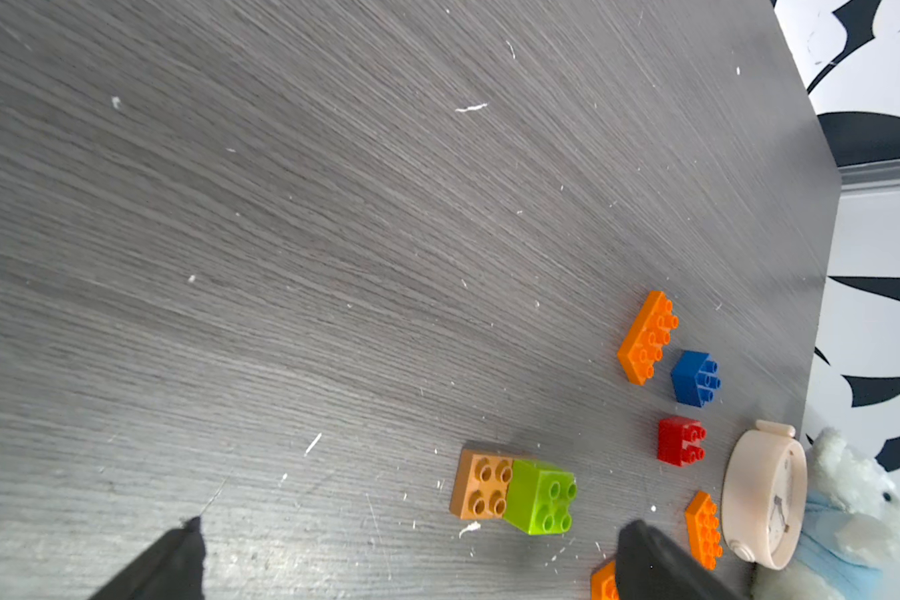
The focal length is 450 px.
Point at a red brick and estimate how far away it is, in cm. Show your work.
Position in the image: (681, 441)
Edge pixels: (681, 466), (682, 417)
Apparent span = sqrt((682 - 681)^2 + (466 - 417)^2) = 49 px
True span ≈ 3.7 cm
Depth = focal length * true span / apparent span = 450 * 3.7 / 49 = 34.0 cm
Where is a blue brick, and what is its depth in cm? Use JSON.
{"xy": [695, 378], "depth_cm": 36.6}
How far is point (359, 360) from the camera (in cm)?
20.5
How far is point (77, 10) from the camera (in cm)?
14.0
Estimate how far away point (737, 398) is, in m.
0.470
